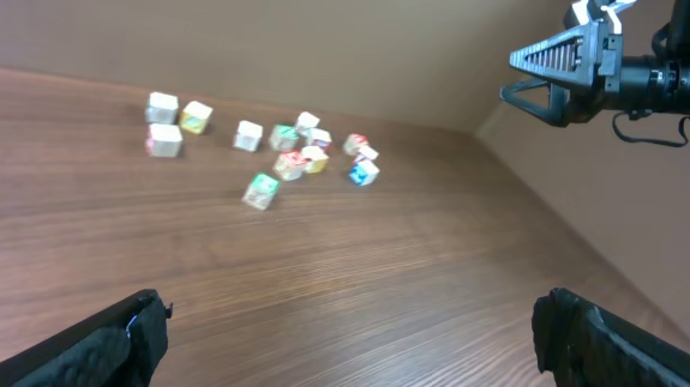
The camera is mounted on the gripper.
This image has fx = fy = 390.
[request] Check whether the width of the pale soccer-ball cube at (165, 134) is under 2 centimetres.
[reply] No
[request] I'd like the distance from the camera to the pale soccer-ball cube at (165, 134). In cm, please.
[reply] The camera is 46.6 centimetres from the pale soccer-ball cube at (165, 134).
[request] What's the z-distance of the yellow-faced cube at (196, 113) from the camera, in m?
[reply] About 0.532 metres.
